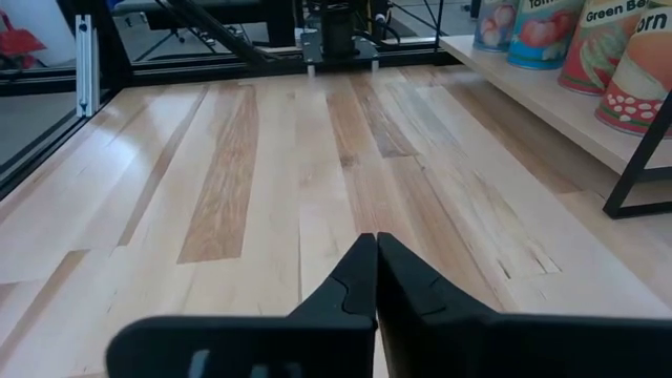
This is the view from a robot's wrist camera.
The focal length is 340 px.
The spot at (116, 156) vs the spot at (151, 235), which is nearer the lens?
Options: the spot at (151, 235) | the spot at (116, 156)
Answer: the spot at (151, 235)
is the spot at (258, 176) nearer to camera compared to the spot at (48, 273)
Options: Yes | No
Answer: No
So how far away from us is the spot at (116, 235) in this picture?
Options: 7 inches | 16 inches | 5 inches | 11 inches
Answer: 11 inches
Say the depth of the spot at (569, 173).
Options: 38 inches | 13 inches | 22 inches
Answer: 13 inches
